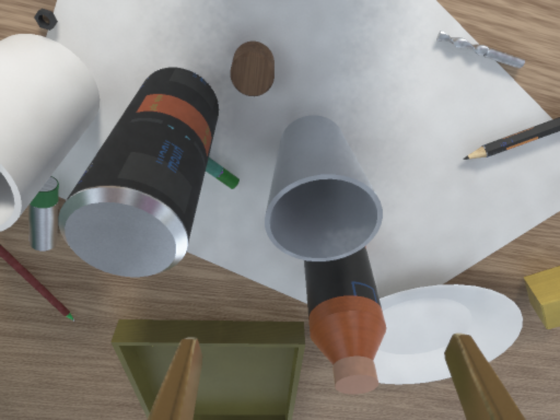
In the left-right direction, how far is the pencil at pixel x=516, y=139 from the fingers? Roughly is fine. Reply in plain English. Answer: Looks like 16 centimetres to the right.
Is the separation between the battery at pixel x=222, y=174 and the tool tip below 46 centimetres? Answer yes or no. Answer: Yes
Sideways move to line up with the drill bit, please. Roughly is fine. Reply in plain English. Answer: 11 centimetres to the right or so.
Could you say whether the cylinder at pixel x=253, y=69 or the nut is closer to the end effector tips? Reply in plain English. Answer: My pick is the cylinder.
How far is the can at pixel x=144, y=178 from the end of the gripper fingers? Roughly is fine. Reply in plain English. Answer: It measures 10 centimetres.
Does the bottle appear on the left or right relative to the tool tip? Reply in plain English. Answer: Should be right.
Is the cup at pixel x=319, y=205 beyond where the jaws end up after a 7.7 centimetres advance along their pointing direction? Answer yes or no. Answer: Yes
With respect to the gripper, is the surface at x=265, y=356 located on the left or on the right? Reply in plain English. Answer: Left, that's it.
